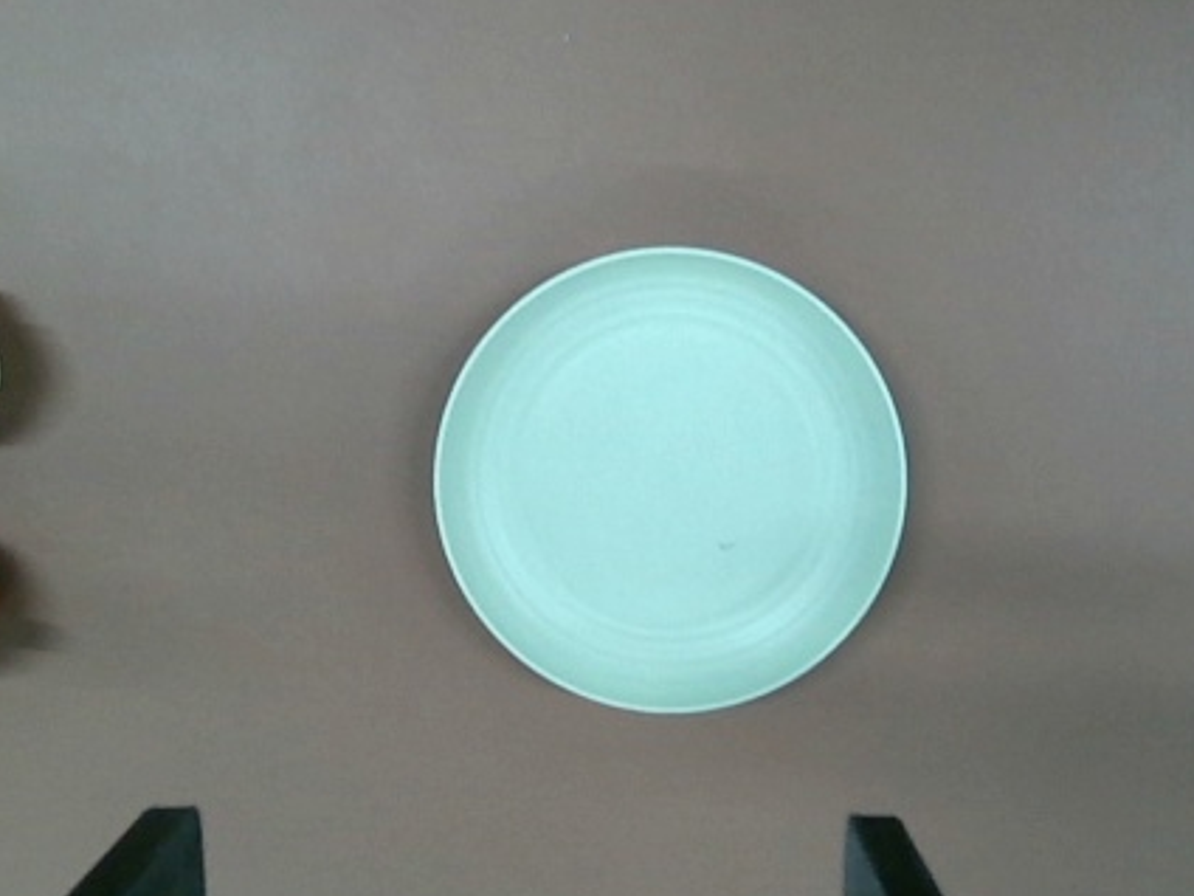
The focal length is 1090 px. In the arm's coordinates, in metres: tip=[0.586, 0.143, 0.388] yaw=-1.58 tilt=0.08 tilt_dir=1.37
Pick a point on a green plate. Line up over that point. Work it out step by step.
Green plate: at (671, 483)
Going straight down, the gripper lands at: (635, 482)
Gap right in the image ~ 0.018 m
Gap up in the image ~ 0.000 m
Image right, in the arm's axes = (cos(yaw), sin(yaw)) = (cos(-1.58), sin(-1.58)) = (-0.009, -1.000)
Image up, in the arm's axes = (-sin(yaw), cos(yaw)) = (1.000, -0.009)
Move = gap right * image right + gap up * image up = 0.018 * (-0.009, -1.000) + 0.000 * (1.000, -0.009) = (0.000, -0.018) m
Target = tip + move = (0.586, 0.143) + (0.000, -0.018) = (0.586, 0.125) m
Length of the move = sqrt(0.000**2 + (-0.018)**2) = 0.018 m
Already lined up (within 0.02 m)? 0.018 < 0.02, so yes
